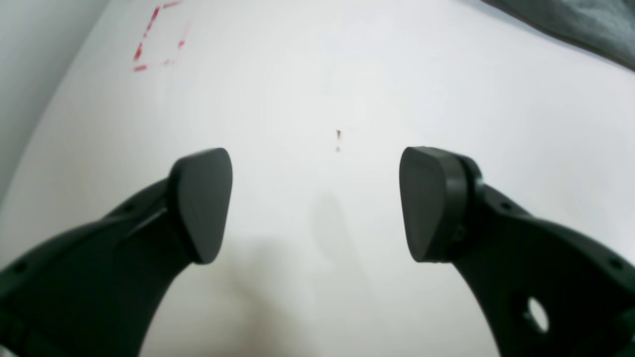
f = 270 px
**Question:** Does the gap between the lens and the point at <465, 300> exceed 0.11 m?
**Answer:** yes

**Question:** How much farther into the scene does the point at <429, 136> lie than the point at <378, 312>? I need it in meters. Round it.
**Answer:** 0.04 m

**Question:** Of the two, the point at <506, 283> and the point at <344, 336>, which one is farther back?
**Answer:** the point at <344, 336>

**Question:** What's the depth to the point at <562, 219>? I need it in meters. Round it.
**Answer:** 0.17 m

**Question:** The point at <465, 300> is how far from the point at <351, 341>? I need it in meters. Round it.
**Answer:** 0.07 m

